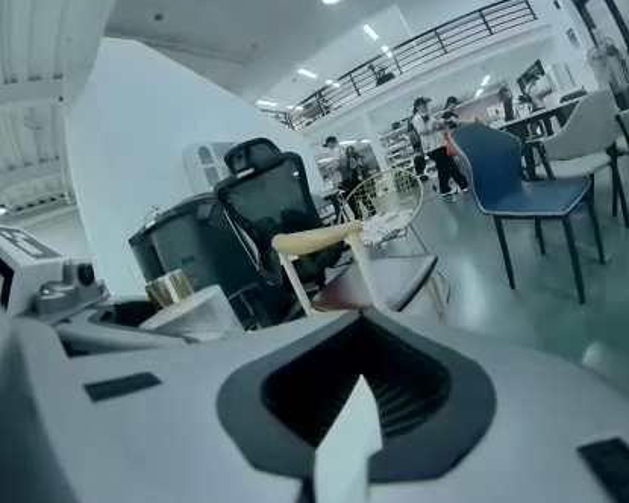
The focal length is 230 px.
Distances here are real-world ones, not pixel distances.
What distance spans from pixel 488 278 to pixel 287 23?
21.409 ft

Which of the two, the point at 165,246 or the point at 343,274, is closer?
the point at 343,274

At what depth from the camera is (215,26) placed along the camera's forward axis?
3.686m

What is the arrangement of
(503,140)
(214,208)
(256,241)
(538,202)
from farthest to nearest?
(214,208), (256,241), (503,140), (538,202)

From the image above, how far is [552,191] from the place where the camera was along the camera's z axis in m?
0.603

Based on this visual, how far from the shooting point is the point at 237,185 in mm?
1150

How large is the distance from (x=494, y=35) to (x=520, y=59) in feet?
3.896

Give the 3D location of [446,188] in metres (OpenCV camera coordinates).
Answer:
(1.904, -0.868, 2.873)

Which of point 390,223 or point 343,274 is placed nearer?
point 343,274

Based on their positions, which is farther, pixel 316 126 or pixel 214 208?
pixel 316 126

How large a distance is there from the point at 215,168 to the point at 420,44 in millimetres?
5134

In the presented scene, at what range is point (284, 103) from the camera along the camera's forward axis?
597.0 centimetres

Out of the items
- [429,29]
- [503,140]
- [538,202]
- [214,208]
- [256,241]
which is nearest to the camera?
[538,202]

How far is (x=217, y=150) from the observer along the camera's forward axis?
9.090ft

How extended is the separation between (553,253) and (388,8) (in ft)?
21.534

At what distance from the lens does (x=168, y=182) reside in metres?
2.439

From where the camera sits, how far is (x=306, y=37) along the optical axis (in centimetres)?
436.7

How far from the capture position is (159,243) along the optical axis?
1497mm

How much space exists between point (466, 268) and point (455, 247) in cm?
33.5

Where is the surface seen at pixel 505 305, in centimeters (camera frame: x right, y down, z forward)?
(83.2, 28.8, 82.5)

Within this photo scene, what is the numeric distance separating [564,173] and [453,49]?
196.41 inches

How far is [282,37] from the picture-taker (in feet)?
14.188

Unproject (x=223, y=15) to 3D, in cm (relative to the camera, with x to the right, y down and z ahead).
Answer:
(-237.9, -498.1, 342.6)
